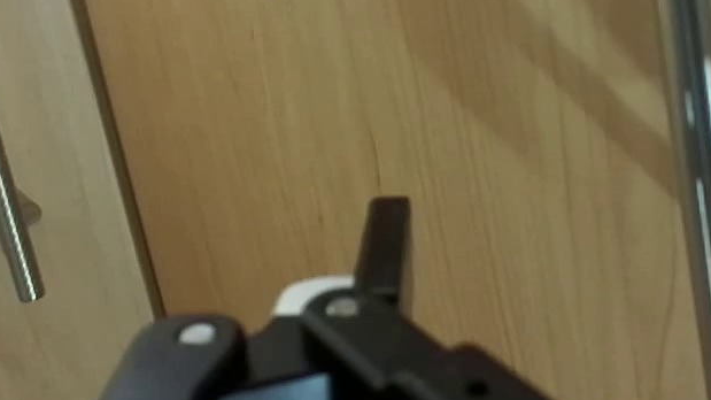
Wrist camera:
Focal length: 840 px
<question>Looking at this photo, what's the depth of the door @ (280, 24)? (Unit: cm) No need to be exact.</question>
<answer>44</answer>
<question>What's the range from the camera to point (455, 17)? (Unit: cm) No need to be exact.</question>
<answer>43</answer>
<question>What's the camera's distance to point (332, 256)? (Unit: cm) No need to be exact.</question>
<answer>46</answer>
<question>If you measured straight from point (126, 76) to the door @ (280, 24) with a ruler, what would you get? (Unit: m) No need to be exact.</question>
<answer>0.08</answer>
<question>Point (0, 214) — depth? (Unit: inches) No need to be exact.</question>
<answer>17</answer>
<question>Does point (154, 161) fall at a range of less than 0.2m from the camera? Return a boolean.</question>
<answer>false</answer>
